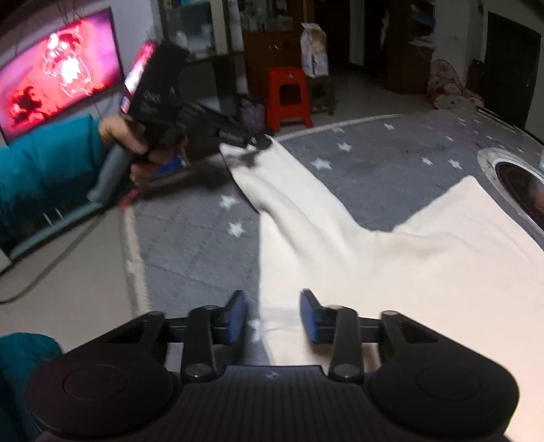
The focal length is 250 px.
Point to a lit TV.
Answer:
[58, 85]

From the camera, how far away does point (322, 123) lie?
2.032m

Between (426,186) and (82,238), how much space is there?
0.424 m

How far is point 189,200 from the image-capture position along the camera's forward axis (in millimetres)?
269

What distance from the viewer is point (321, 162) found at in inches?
11.95

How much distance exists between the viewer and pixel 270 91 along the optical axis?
5.426 feet

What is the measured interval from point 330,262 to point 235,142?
0.153 m

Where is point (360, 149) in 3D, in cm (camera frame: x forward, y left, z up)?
(32.9, -12.5, 12.2)

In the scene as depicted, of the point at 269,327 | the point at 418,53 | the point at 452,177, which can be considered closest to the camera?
the point at 269,327

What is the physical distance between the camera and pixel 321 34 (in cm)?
156.7

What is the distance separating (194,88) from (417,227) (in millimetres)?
1761

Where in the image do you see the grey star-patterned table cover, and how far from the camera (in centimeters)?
(391, 153), 32.2 centimeters

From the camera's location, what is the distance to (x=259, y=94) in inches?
68.04

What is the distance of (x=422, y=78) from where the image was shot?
9.166 feet

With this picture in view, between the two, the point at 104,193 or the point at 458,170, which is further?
the point at 458,170

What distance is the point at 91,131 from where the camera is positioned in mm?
208

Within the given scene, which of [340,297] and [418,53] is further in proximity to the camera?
[418,53]

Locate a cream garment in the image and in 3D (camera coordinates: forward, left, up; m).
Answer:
[425,258], at (0.184, -0.129, -0.020)

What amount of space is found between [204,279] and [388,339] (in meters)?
0.155

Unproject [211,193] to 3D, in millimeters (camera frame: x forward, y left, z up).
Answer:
(274, 67, 47)
